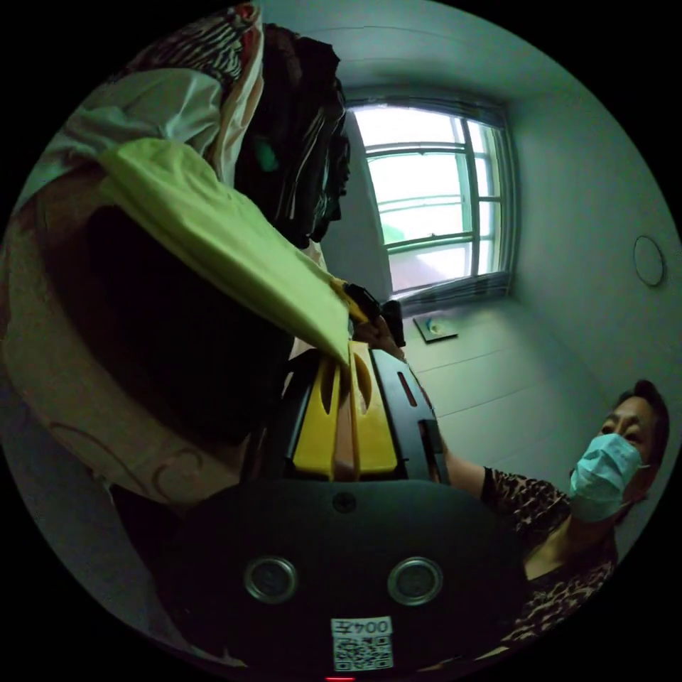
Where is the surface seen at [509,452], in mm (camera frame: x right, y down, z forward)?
(1677, 1054, 1411)

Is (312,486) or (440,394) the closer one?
(312,486)

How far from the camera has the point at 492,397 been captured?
1887mm

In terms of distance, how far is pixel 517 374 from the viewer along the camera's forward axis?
1.956 meters

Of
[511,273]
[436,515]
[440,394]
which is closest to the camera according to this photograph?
[436,515]

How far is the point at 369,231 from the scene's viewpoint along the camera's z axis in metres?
2.502

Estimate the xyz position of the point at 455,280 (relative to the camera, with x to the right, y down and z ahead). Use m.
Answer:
(1.923, -1.127, 2.971)

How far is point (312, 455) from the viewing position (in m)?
0.063

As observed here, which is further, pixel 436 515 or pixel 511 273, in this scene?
pixel 511 273

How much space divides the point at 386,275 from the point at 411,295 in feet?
1.806

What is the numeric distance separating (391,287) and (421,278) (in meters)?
0.601

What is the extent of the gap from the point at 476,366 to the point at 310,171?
265.4 cm

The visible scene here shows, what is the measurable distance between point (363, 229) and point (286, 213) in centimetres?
229.4

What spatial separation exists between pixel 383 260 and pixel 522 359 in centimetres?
245.2

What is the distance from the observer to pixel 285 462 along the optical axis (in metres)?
0.060

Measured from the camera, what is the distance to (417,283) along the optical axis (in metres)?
3.148

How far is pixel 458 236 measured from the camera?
2.630 meters

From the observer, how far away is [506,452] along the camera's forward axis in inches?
56.06

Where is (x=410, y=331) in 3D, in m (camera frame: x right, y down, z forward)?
(1.055, -0.240, 2.999)

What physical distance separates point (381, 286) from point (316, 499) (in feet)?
10.466

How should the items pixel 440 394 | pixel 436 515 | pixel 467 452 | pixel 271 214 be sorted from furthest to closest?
pixel 440 394, pixel 467 452, pixel 271 214, pixel 436 515

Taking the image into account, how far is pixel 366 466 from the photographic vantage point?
0.199 feet

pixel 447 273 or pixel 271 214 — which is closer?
pixel 271 214
